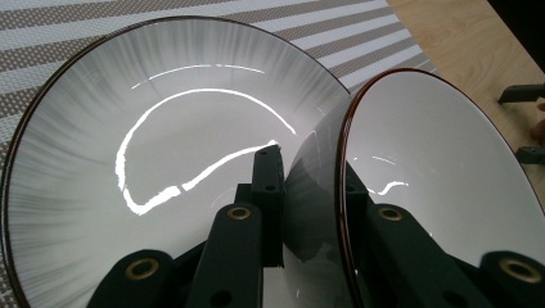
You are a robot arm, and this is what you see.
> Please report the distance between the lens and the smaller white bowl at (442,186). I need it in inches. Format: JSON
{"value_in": 6.7}
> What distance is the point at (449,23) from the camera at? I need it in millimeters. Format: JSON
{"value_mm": 390}
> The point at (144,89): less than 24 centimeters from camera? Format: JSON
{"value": true}
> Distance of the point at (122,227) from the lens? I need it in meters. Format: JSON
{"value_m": 0.121}
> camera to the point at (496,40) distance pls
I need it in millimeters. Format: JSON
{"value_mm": 451}
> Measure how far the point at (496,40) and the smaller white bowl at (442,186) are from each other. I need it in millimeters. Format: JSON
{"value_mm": 435}
